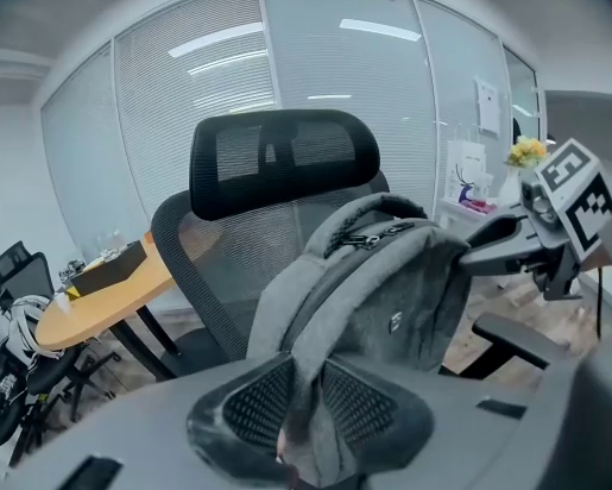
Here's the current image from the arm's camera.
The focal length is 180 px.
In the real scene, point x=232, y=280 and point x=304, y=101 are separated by 1.105 m, point to point.
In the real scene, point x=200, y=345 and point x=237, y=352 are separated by 1.077 m, point to point.
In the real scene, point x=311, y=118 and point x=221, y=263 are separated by 0.323 m, point to point.
